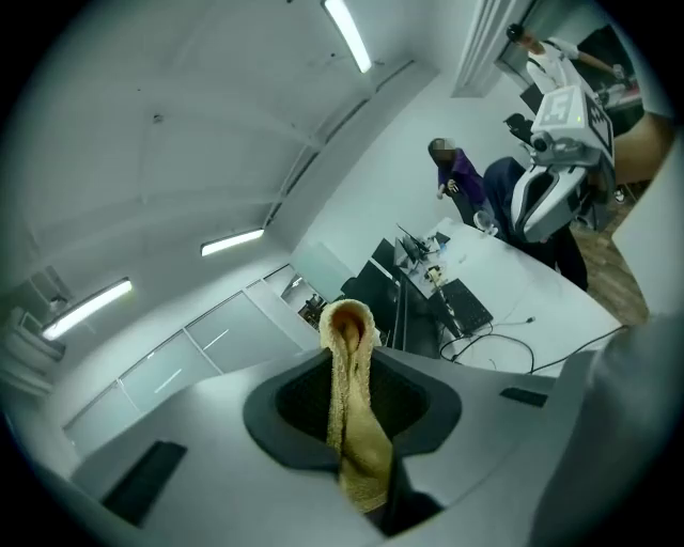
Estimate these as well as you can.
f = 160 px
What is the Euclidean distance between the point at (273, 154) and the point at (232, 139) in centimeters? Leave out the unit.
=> 88
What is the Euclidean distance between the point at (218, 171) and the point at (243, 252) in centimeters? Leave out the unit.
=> 176
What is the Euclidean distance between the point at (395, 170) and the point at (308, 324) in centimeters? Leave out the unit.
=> 344
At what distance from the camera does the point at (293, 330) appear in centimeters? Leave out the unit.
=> 283
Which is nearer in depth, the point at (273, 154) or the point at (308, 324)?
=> point at (273, 154)
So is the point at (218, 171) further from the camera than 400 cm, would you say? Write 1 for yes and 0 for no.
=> 0
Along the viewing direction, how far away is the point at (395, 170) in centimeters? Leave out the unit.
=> 266
